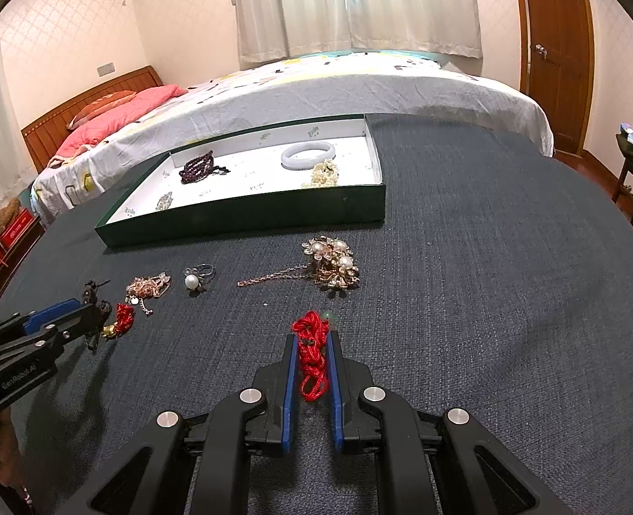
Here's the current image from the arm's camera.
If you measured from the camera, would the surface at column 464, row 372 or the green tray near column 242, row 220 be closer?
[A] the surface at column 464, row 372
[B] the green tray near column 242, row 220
A
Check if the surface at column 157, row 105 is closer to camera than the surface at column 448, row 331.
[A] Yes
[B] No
B
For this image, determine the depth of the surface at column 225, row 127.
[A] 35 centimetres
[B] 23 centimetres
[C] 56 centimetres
C
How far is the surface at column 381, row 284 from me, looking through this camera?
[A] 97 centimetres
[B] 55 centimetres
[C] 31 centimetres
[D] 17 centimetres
D
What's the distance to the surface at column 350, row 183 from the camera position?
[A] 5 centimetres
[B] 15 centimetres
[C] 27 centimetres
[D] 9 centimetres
C
